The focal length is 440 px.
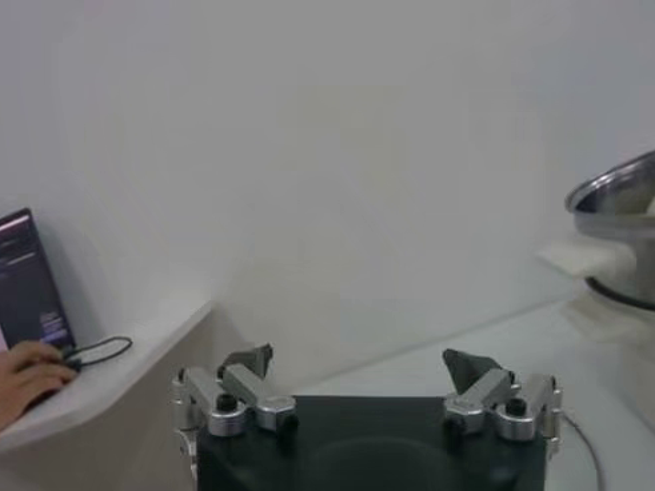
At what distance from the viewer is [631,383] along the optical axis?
39.1cm

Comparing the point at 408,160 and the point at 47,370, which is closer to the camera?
the point at 47,370

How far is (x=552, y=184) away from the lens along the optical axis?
2.213 ft

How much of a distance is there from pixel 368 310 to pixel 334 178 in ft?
0.749

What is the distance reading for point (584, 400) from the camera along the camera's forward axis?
18.13 inches

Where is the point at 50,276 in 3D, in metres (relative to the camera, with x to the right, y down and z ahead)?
(-0.480, 0.054, 0.770)

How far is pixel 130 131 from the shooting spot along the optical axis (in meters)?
0.735

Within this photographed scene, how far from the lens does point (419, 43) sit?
2.164 ft

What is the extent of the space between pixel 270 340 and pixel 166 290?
0.204 metres

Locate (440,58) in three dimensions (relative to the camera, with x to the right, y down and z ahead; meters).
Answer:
(0.171, -0.282, 0.660)

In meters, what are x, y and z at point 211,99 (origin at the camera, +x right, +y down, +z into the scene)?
(-0.184, -0.232, 0.710)

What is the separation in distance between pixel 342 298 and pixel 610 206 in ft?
1.403

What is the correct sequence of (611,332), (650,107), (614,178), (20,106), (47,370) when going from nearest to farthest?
(611,332) < (614,178) < (47,370) < (650,107) < (20,106)

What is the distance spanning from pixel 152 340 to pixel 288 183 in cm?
31.3

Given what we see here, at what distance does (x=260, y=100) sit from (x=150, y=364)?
1.385ft

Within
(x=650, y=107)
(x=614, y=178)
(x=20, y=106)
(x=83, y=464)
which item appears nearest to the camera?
(x=614, y=178)

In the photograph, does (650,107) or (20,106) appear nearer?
(650,107)

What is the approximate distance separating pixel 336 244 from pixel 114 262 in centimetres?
39.6

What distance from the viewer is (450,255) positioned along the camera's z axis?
2.340 feet

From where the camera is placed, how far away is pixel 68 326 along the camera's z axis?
77.4cm

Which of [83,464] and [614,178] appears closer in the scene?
[614,178]

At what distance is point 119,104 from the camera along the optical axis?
72.9 centimetres

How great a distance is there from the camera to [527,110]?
2.163 feet
